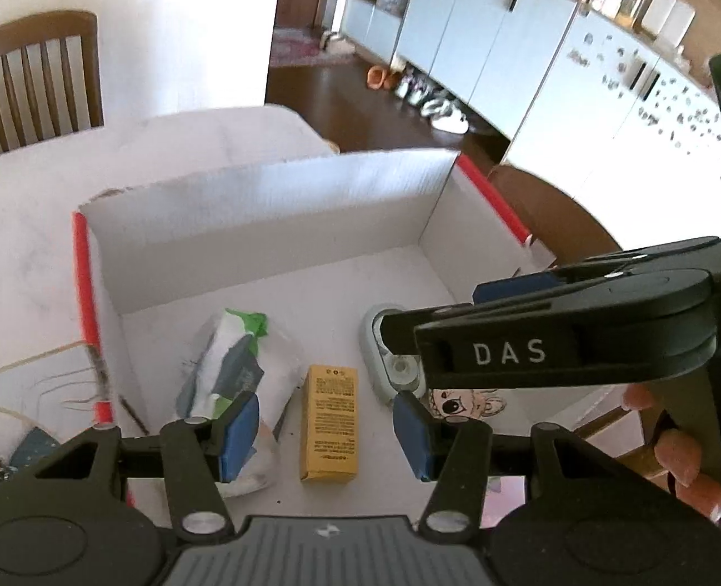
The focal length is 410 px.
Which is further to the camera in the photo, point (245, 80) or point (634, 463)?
point (245, 80)

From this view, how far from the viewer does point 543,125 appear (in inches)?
66.87

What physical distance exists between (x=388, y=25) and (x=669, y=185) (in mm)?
1878

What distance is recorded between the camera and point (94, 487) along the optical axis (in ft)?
0.19

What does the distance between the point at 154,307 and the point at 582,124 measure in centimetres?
184.1

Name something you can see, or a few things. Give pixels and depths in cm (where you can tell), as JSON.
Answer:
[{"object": "cartoon face sticker", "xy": [465, 403], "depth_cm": 27.9}, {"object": "yellow carton", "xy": [330, 422], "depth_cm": 24.4}, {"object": "grey-blue correction tape dispenser", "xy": [387, 359]}]

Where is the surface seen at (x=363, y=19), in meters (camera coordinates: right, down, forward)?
(0.057, -1.848, 2.384)

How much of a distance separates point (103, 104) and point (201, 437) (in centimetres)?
123.6

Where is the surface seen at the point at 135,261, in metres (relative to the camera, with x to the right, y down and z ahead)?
(-0.150, -0.022, 0.249)

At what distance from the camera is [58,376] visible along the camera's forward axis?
24.1 cm

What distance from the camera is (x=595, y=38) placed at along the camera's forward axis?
129.7 centimetres

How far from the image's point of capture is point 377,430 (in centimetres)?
28.2

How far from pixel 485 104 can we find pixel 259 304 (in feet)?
6.64

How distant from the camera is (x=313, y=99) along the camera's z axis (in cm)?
205.9

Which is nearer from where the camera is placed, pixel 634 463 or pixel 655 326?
pixel 655 326

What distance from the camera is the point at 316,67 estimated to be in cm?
234.6

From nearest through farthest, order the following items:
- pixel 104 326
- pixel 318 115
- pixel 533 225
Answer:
1. pixel 104 326
2. pixel 533 225
3. pixel 318 115

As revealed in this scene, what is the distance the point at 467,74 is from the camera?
1.94 meters
